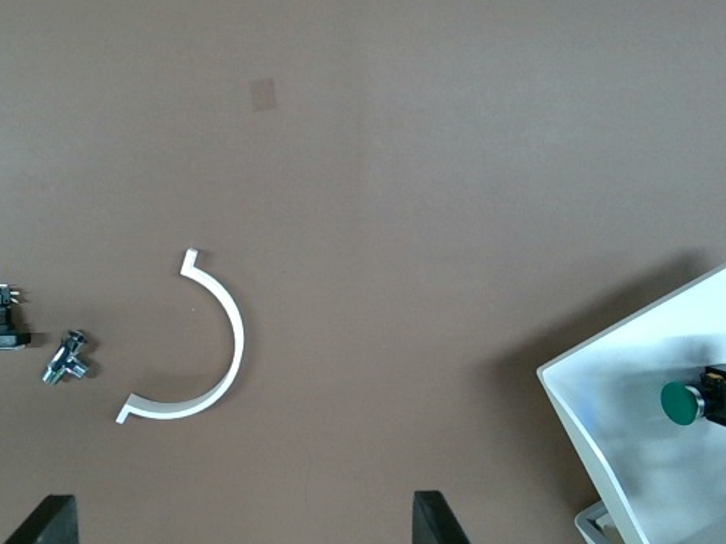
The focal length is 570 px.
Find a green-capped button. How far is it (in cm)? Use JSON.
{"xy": [682, 402], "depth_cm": 51.4}
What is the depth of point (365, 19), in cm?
54.1
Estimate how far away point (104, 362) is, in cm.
59.4
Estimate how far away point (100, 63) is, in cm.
54.5
